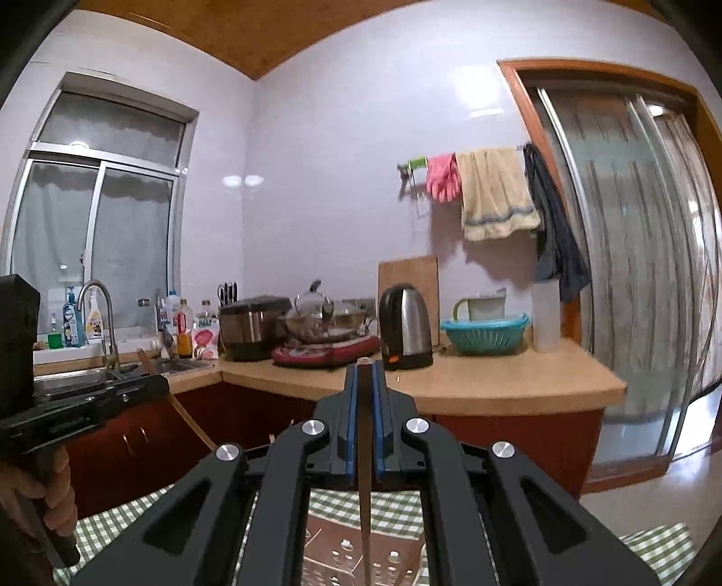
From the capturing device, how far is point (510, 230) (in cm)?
83.5

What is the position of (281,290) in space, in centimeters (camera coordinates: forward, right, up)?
(145.5, -44.3, 7.4)

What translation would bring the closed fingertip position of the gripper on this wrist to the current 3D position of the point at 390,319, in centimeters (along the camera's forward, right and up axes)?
(59.1, 7.0, -0.3)

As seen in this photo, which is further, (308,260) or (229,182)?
(229,182)

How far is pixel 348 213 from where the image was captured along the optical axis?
1250mm

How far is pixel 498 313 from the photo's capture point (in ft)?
2.628

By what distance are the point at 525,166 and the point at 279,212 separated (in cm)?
126.3

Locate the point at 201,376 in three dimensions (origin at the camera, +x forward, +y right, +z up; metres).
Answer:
(0.778, -0.532, -0.237)

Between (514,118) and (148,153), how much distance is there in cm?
202.2

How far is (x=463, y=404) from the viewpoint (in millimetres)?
480

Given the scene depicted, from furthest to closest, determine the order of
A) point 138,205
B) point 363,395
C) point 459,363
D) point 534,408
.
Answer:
1. point 138,205
2. point 459,363
3. point 534,408
4. point 363,395

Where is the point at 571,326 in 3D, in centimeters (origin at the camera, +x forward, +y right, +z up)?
(79.5, 75.8, -8.1)

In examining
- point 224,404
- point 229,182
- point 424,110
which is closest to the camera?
point 224,404

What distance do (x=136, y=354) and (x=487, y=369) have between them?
1.398 m

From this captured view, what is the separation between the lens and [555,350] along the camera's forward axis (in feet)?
2.212

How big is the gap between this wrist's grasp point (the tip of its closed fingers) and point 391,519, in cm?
44.4

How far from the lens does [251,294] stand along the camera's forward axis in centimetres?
157.7

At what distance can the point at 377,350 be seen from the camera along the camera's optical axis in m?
1.002

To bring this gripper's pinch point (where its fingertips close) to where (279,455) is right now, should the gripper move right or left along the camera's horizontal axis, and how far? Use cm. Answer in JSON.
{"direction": "left", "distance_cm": 2.3}

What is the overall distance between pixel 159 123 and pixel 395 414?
2.118 m

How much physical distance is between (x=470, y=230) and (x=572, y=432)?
2.521 feet

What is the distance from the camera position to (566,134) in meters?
0.924

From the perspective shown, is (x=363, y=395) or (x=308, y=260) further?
(x=308, y=260)

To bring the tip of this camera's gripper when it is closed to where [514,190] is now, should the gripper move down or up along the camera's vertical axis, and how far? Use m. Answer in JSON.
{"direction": "up", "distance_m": 0.439}

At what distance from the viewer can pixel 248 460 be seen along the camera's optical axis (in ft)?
0.217

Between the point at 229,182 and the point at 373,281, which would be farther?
the point at 229,182

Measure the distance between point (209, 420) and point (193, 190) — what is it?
127.7 cm
